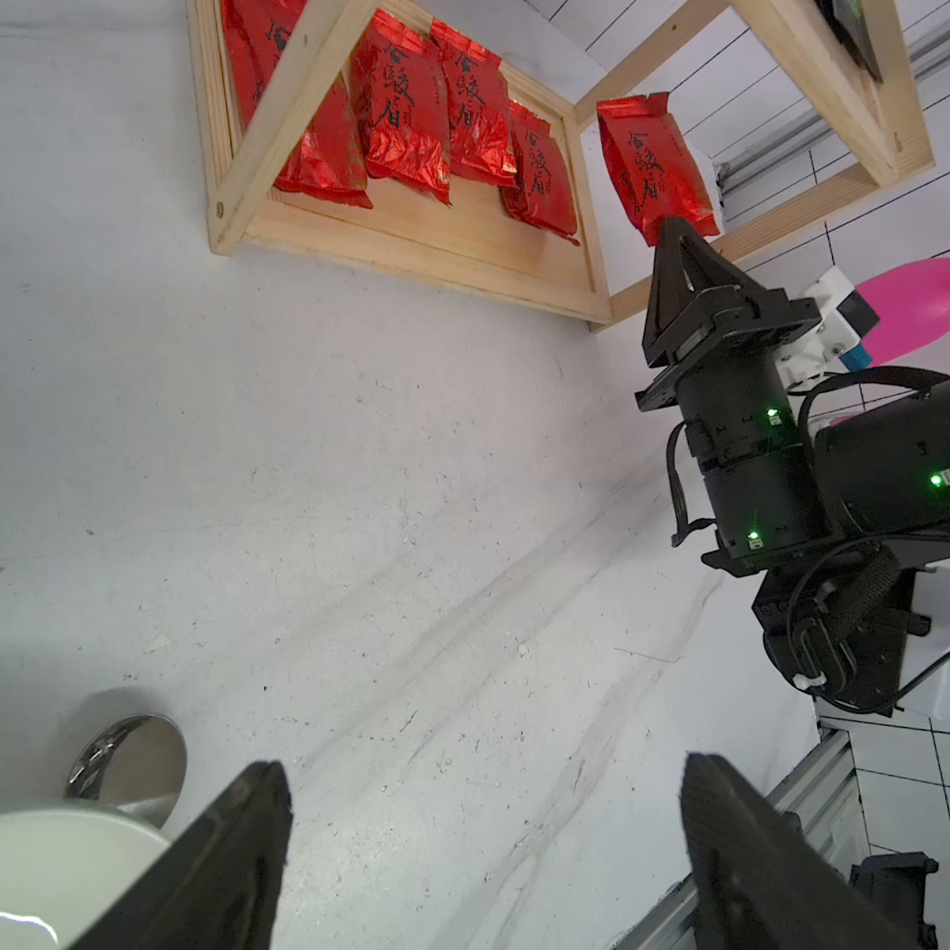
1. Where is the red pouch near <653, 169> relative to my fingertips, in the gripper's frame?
right 11.5 centimeters, up 9.8 centimeters and forward 31.6 centimeters
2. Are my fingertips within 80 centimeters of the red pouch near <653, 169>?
yes
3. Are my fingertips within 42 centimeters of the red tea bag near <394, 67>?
yes
